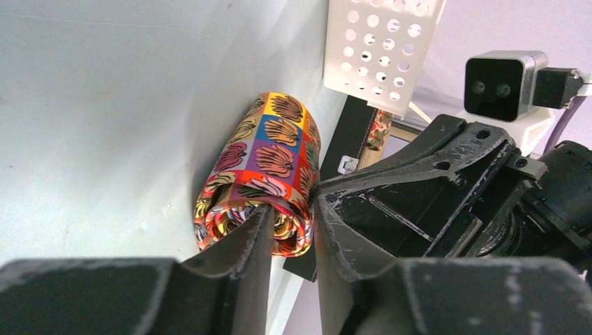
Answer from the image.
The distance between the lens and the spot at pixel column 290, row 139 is 0.155m.
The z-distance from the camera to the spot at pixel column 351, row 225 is 0.169m.
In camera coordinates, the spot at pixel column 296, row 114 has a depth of 0.168m.
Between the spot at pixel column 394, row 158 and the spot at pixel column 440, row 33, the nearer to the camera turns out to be the spot at pixel column 394, row 158.
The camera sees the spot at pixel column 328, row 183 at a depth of 0.162m.
